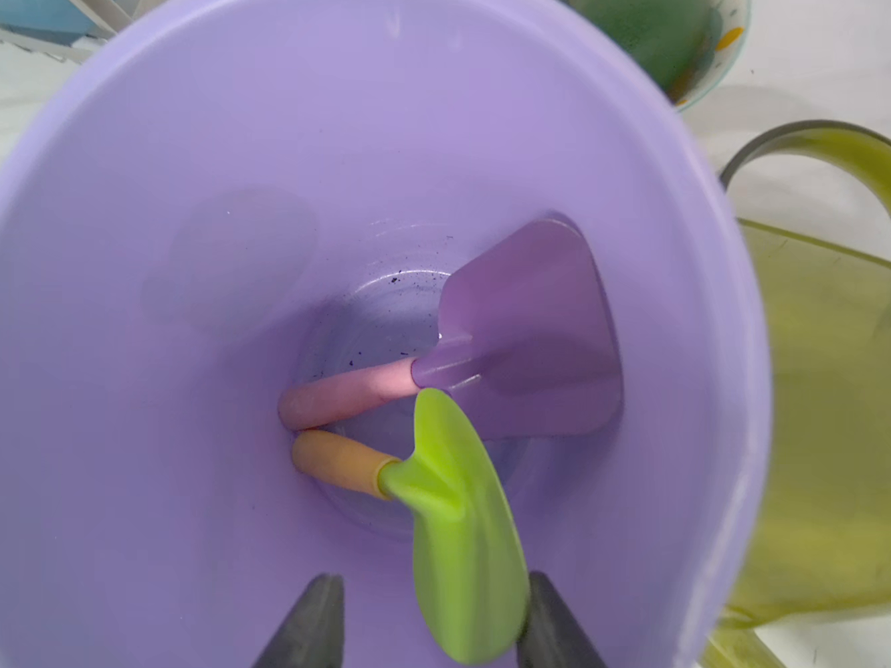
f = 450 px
Scanning the photo from right to left, which object comes up first: the purple trowel or the pink handle near x=334, y=398? the purple trowel
If the image were flipped left-to-right, on which side of the pink handle near x=334, y=398 would the purple trowel be, left or right? left
If the orange-yellow handle near x=329, y=456 slid a bit rightward in the camera's view, would the room between it and the gripper become larger or smaller? smaller
